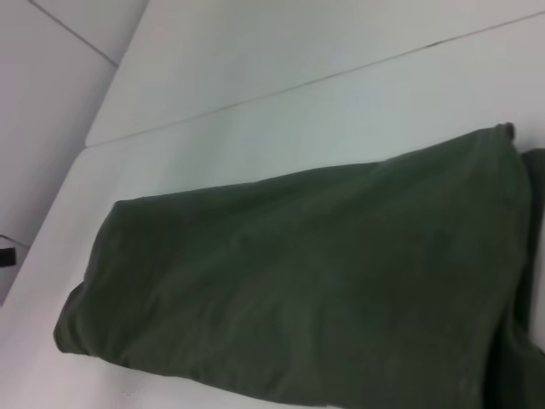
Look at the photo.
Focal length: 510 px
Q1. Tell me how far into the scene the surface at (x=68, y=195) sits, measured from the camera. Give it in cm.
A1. Approximately 93.2 centimetres

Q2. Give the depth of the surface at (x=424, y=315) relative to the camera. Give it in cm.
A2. Approximately 33.1 centimetres

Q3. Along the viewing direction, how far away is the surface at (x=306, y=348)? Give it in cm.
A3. Approximately 38.3 centimetres

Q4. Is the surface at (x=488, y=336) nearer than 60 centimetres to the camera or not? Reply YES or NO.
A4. YES

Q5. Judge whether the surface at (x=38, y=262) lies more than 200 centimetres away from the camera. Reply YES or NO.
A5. NO

